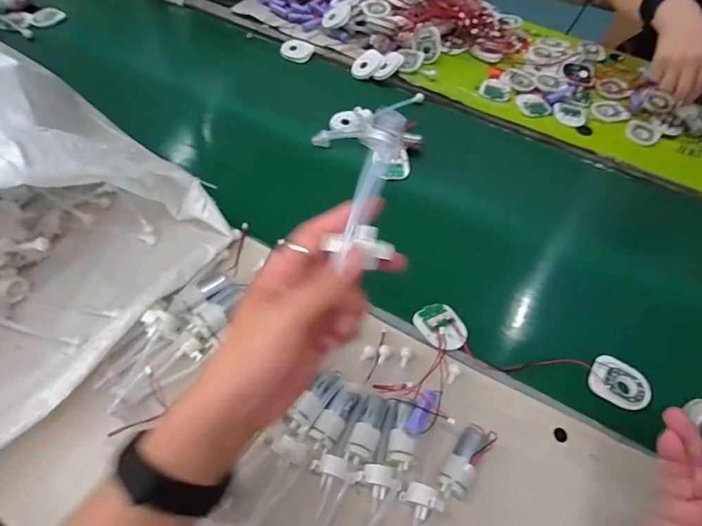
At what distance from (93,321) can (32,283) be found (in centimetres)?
10.7

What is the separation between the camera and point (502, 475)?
39.7 centimetres

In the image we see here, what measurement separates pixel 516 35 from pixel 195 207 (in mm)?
705

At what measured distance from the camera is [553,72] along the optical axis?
2.567 feet

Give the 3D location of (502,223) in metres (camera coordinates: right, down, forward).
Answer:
(0.243, -0.063, 0.691)

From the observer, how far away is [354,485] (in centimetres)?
38.3

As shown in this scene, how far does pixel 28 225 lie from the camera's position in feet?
1.71

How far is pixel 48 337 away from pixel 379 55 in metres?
0.67

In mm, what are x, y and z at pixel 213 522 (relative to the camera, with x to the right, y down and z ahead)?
(-114, 215, 360)

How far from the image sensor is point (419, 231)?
0.69 m

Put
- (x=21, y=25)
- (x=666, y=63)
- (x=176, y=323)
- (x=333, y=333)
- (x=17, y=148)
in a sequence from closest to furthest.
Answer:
1. (x=333, y=333)
2. (x=17, y=148)
3. (x=176, y=323)
4. (x=666, y=63)
5. (x=21, y=25)

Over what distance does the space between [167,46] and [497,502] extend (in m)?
1.27

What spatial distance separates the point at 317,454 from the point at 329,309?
20.4 cm

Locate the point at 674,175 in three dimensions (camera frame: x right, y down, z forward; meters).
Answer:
(0.487, -0.131, 0.647)

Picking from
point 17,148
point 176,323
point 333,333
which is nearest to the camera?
point 333,333

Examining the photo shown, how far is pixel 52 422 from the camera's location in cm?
41.7

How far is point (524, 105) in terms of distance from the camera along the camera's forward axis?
0.73m

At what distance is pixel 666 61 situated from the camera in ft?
2.21

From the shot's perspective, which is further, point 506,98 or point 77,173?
point 506,98

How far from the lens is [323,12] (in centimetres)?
88.0

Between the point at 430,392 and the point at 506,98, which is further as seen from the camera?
the point at 506,98

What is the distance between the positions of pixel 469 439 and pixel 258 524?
199 mm

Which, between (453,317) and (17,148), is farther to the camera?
(453,317)
